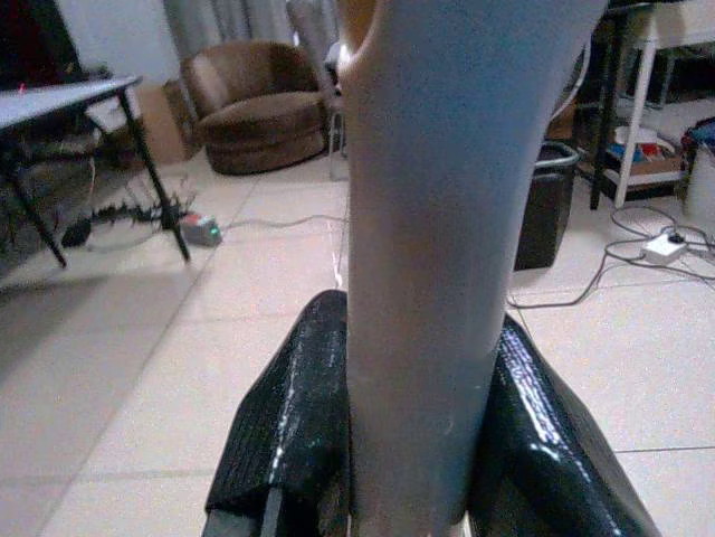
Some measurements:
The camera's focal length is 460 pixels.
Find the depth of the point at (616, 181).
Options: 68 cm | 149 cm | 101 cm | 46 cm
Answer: 149 cm
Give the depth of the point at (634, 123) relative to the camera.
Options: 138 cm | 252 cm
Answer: 138 cm
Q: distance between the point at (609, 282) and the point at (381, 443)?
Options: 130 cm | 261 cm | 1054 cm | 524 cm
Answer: 130 cm
